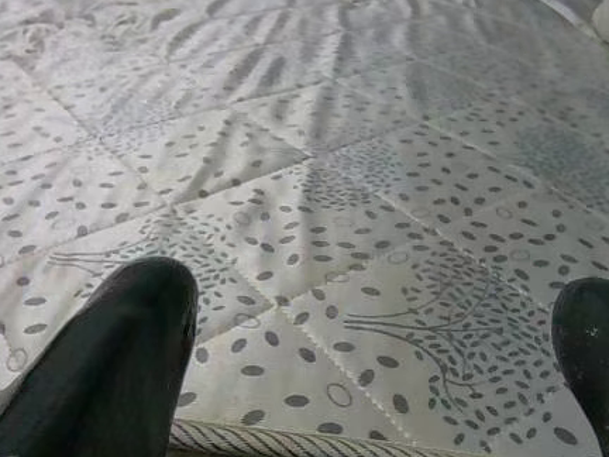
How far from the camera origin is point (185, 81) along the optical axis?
0.47 m

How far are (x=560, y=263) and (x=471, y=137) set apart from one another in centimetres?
13.9

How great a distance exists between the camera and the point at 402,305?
0.26m

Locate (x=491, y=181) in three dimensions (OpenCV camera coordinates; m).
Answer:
(0.115, -0.029, 0.348)

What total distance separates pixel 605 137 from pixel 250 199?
0.27m

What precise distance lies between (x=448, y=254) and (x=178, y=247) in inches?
5.34

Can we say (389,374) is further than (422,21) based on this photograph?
No

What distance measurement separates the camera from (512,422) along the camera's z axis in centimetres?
20.5

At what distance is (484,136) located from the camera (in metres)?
0.40

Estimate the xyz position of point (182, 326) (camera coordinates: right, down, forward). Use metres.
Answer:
(-0.020, 0.017, 0.097)

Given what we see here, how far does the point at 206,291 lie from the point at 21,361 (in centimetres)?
7.8

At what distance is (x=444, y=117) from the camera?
16.61 inches

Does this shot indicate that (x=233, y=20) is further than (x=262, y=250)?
Yes

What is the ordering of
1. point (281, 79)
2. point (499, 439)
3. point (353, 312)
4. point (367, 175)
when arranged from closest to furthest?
point (499, 439)
point (353, 312)
point (367, 175)
point (281, 79)

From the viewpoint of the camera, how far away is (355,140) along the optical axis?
38.8 centimetres

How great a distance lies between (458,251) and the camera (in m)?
0.29

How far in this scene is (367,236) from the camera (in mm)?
298

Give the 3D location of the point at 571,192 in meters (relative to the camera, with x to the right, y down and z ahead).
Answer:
(0.163, -0.022, 0.342)

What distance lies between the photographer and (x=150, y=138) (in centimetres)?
38.6

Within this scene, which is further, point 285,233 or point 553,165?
point 553,165

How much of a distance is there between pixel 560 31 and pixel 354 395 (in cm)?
55.4

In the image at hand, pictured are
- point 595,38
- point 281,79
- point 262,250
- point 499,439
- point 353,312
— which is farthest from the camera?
point 595,38

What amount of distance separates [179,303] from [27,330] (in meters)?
0.18
